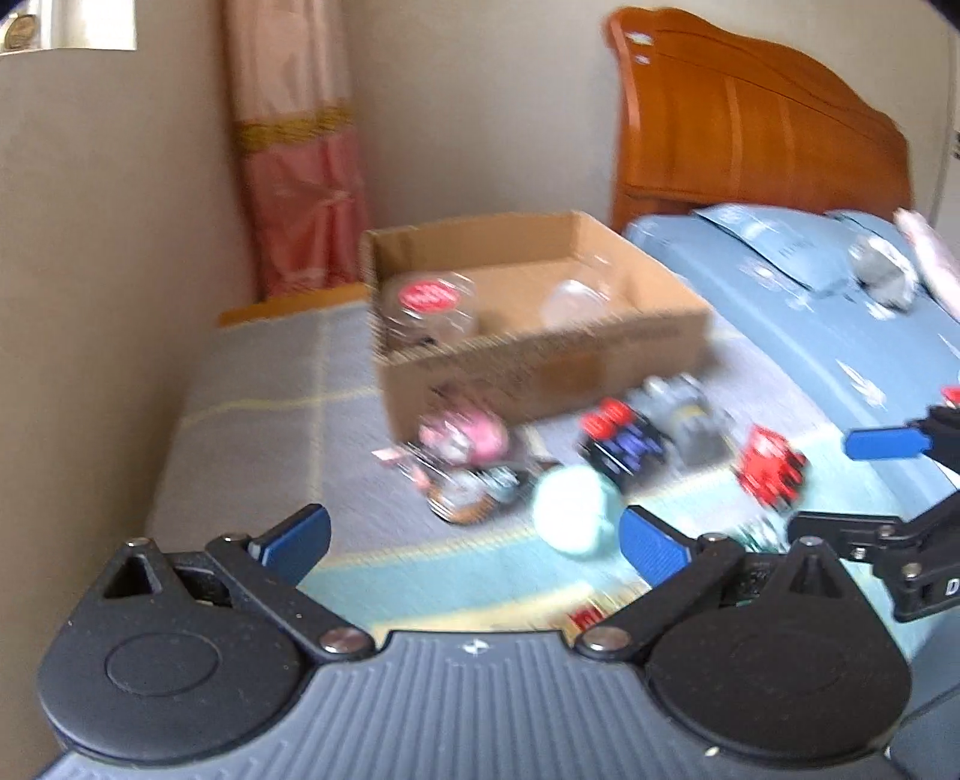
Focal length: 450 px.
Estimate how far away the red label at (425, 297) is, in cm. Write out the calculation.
Actual size ≈ 5.0 cm
Endpoints: (398, 297), (459, 297)
Size in pixels = 459 - 398 = 61 px
Depth = focal length × actual size / size in pixels = 450 × 5.0 / 61 = 36.9 cm
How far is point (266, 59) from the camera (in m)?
0.54
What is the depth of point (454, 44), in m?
0.86
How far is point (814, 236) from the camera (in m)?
0.86
